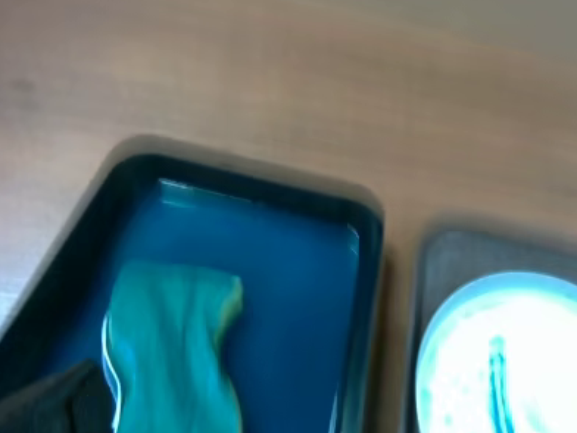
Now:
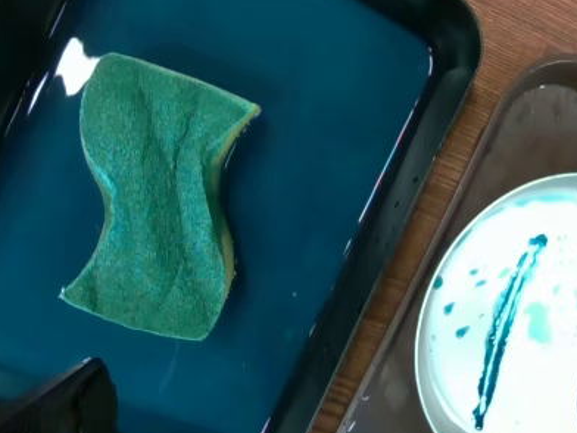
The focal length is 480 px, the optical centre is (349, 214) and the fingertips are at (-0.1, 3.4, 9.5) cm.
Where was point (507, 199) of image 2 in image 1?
[450, 307]
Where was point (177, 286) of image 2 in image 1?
[196, 427]
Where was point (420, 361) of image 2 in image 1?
out of view
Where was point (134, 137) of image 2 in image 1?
[152, 313]
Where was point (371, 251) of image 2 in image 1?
[355, 382]
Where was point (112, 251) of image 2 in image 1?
[135, 410]
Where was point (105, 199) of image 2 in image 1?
[128, 370]
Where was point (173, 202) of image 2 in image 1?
[185, 357]
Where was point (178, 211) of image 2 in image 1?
[190, 363]
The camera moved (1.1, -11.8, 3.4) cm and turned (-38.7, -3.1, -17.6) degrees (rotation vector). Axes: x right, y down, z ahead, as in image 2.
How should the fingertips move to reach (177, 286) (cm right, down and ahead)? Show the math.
Same point in image 1: (196, 427)
Lens distortion: small
Corrected for the turn = (196, 427) rotated by (38.7, 3.1, 17.6) degrees = (224, 41)
Shift in y = 41 − 286 = -245 px
Pixels from centre = 41 − 214 = -173 px
Depth = (focal length × move down − pixels from centre × move ahead) ÷ shift = (480 × (-11.8) − (-173) × 3.4) ÷ (-245) = (-5664 − (-588.2)) ÷ (-245) = -5075.8 ÷ (-245) = 20.7 cm
Right of the camera = (x − centre x) × depth ÷ focal length = (177 − 349) × 20.7 ÷ 480 = -7.4 cm
Down from the camera = (y − centre y) × depth ÷ focal length = (286 − 214) × 20.7 ÷ 480 = 3.1 cm
Offset = (right, down, depth) − fingertips = (-7.4, 3.1, 20.7) − (-0.1, 3.4, 9.5) = (-7.3, -0.3, 11.2) cm
Would the fingertips close on that exact spot? no
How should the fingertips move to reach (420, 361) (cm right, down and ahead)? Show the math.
Same point in image 1: out of view, so can't triangulate
Estimated depth ≈ 26.0 cm
Right of the camera = (x − centre x) × depth ÷ focal length = (420 − 349) × 26.0 ÷ 480 = 3.8 cm
Down from the camera = (y − centre y) × depth ÷ focal length = (361 − 214) × 26.0 ÷ 480 = 8.0 cm
Offset = (right, down, depth) − fingertips = (3.8, 8.0, 26.0) − (-0.1, 3.4, 9.5) = (3.9, 4.6, 16.5) cm
Would the fingertips close on that exact spot? no
